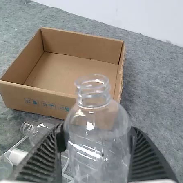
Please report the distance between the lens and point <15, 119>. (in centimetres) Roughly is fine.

26 cm

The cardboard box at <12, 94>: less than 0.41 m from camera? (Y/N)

Y

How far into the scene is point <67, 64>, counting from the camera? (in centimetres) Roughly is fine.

34 cm

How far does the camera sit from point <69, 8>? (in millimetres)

469 mm

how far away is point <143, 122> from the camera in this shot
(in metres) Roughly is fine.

0.27 m

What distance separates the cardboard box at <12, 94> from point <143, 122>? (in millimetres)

183 mm

